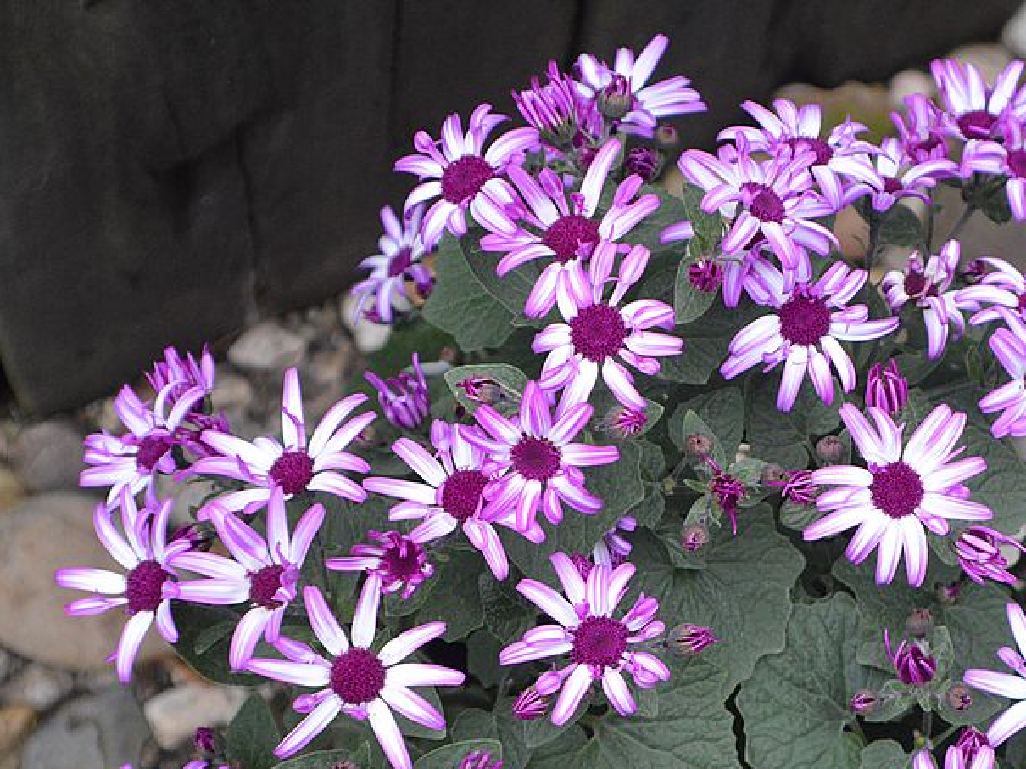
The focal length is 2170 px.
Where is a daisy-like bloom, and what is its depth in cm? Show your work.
Pixel: (358, 676)
Edges: (251, 657), (457, 686)
Apparent span = sqrt((457 - 251)^2 + (686 - 657)^2) = 208 px
True span: about 5.1 cm
Distance = focal length * true span / apparent span = 2170 * 5.1 / 208 = 53.2 cm
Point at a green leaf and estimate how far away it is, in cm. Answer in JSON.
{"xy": [650, 756], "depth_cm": 58.9}
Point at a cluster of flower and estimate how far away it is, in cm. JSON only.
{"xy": [882, 506], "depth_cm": 54.4}
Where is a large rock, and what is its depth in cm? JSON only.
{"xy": [80, 756], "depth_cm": 83.2}
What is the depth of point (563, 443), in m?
0.527
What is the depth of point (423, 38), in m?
0.795
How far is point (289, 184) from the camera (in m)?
0.833
